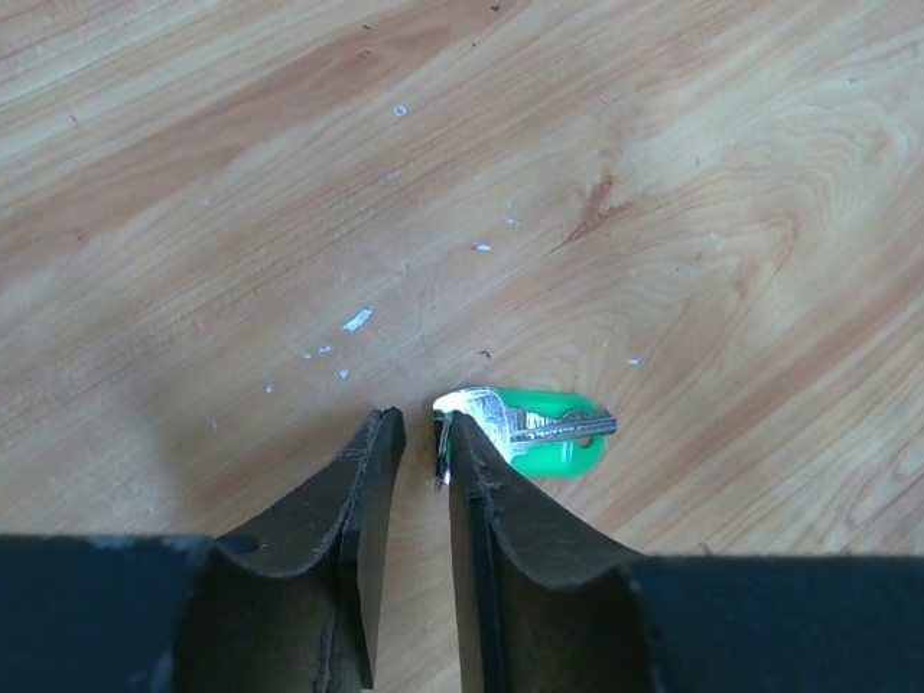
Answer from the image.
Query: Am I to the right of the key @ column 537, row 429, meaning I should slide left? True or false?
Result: false
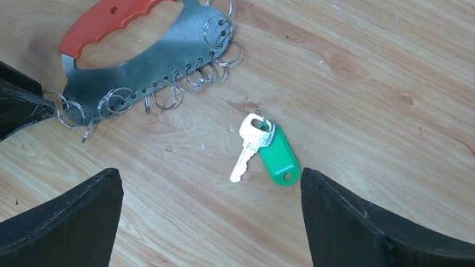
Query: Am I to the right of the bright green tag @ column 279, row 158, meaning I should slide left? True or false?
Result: false
